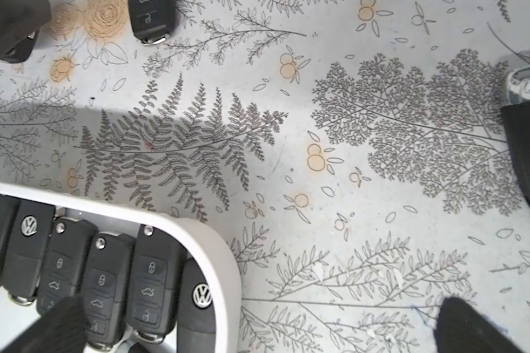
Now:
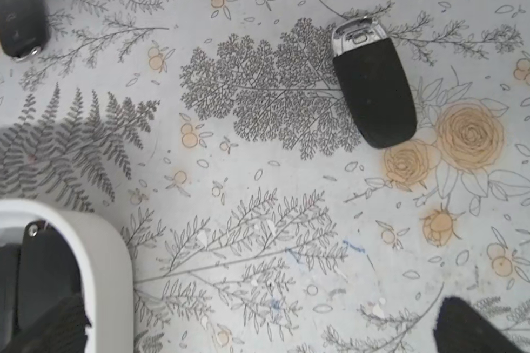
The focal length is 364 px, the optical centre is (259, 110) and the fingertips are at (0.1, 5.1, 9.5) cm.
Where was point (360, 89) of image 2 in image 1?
out of view
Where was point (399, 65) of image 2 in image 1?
out of view
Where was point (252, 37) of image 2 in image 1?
[402, 61]
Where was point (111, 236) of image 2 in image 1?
[224, 249]
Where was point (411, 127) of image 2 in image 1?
out of view
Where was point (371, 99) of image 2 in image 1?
out of view
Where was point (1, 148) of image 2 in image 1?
[119, 130]
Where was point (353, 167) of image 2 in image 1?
[506, 234]
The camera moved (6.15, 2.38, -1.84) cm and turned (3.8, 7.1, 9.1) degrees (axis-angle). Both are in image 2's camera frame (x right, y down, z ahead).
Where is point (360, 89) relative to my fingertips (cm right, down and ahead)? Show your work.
In image 1: out of view, so can't triangulate
Estimated depth ≈ 22.6 cm
Right of the camera = (x - centre x) * depth / focal length = (360 - 259) * 22.6 / 364 = 6.3 cm
Down from the camera = (y - centre y) * depth / focal length = (89 - 110) * 22.6 / 364 = -1.3 cm
Offset = (right, down, depth) - fingertips = (6.3, -1.3, 22.6) - (0.1, 5.1, 9.5) = (6.2, -6.4, 13.1) cm
If I closed now, would that point be between the fingertips? no
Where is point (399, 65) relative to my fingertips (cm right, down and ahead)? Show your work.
In image 1: out of view, so can't triangulate
Estimated depth ≈ 22.6 cm
Right of the camera = (x - centre x) * depth / focal length = (399 - 259) * 22.6 / 364 = 8.7 cm
Down from the camera = (y - centre y) * depth / focal length = (65 - 110) * 22.6 / 364 = -2.8 cm
Offset = (right, down, depth) - fingertips = (8.7, -2.8, 22.6) - (0.1, 5.1, 9.5) = (8.6, -7.9, 13.1) cm
If I closed now, would that point be between the fingertips? no
